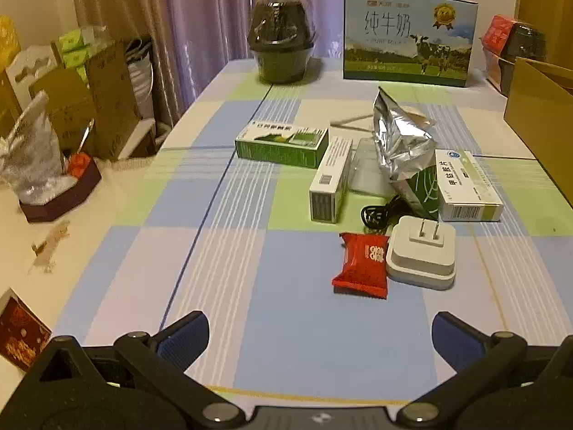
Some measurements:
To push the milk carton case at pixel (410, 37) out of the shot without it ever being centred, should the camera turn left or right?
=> Left
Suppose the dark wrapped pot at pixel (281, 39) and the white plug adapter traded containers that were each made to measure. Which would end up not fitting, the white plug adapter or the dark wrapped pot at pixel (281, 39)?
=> The dark wrapped pot
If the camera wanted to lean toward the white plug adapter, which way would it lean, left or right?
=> Right
